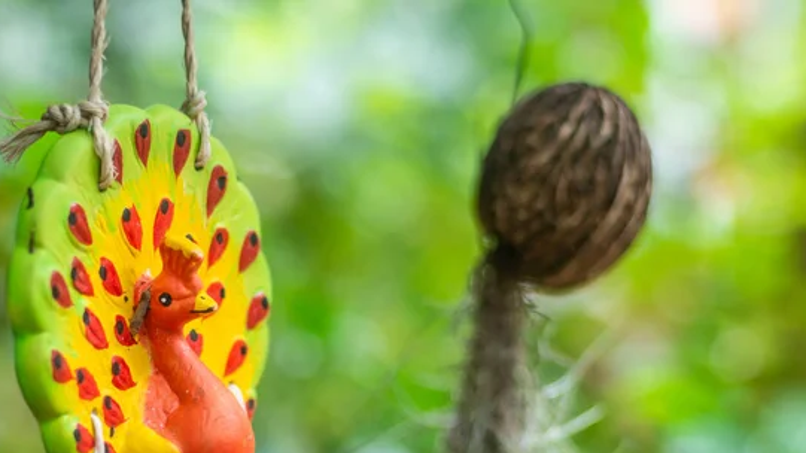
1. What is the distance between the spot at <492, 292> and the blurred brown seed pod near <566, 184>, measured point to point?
4.3cm.
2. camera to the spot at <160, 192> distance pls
33.5cm.
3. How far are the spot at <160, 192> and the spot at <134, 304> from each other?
2.6cm.
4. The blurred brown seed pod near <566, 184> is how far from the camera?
39.0cm.
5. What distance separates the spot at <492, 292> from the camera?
42.0cm.
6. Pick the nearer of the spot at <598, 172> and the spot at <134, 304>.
The spot at <134, 304>.
